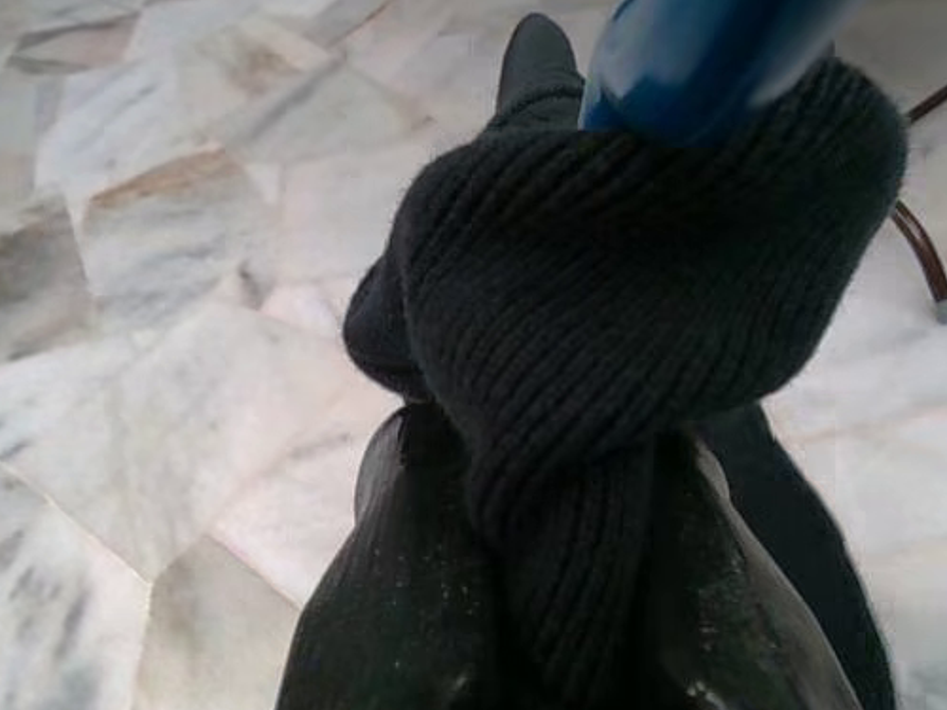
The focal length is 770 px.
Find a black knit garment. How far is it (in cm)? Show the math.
Position in the image: (588, 294)
Endpoints: (396, 222), (733, 406)
Size in pixels = √((733 - 396)² + (406 - 222)²) = 384 px
Physical size ≈ 3.1 cm
Distance from the camera = focal length · physical size / size in pixels = 770 · 3.1 / 384 = 6.2 cm
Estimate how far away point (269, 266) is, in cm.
113.5
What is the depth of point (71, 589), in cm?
88.6
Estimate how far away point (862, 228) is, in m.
0.062
